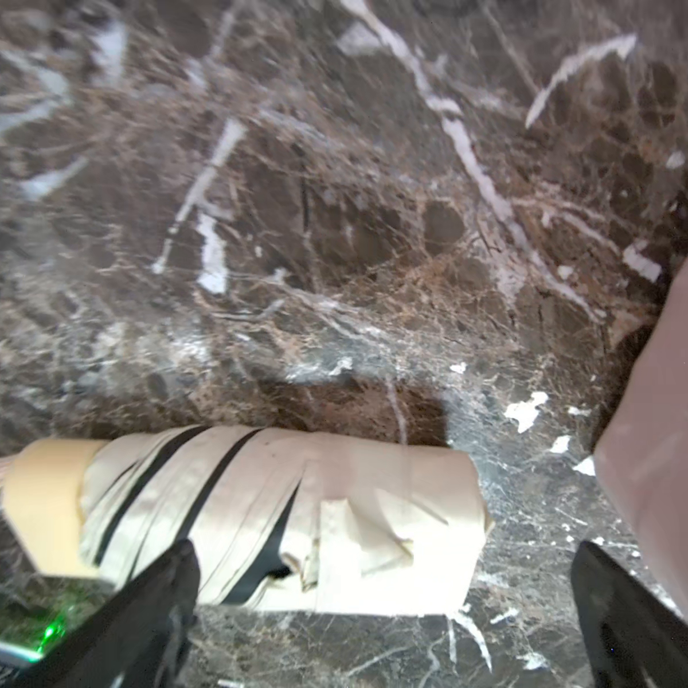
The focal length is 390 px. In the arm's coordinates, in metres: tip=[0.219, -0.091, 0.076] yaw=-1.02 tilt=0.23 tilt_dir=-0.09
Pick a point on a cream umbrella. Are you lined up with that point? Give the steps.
Cream umbrella: pixel (352, 505)
Where the gripper would land: (371, 490)
Offset right in the picture ≈ -0.006 m
Offset up in the picture ≈ -0.002 m
Picture right, in the arm's axes = (cos(yaw), sin(yaw)) = (cos(-1.02), sin(-1.02)) = (0.523, -0.852)
Picture up, in the arm's axes = (-sin(yaw), cos(yaw)) = (0.852, 0.523)
Move = offset right · picture right + offset up · picture up = -0.006 · (0.523, -0.852) + (-0.002) · (0.852, 0.523) = (-0.005, 0.004) m
Target = tip + move = (0.219, -0.091) + (-0.005, 0.004) = (0.214, -0.087) m
Distance to move = √((-0.005)² + 0.004²) = 0.006 m
Lined up (within 0.02 m)? 0.006 < 0.02, so yes
